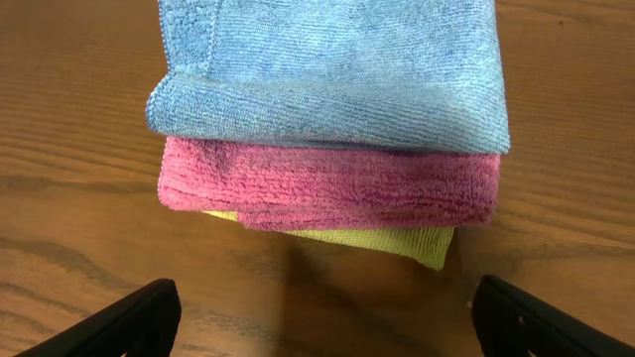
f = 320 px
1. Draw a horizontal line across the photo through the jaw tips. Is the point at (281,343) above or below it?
In the photo, the point at (281,343) is below the jaw tips.
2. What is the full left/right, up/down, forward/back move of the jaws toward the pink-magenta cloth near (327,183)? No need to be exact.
It's 4 mm right, 7 mm up and 57 mm forward.
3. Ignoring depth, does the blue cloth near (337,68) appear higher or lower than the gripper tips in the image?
In the image, the blue cloth near (337,68) appears higher than the gripper tips.
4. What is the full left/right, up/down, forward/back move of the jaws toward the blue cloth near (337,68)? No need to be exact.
It's 8 mm right, 53 mm up and 80 mm forward.
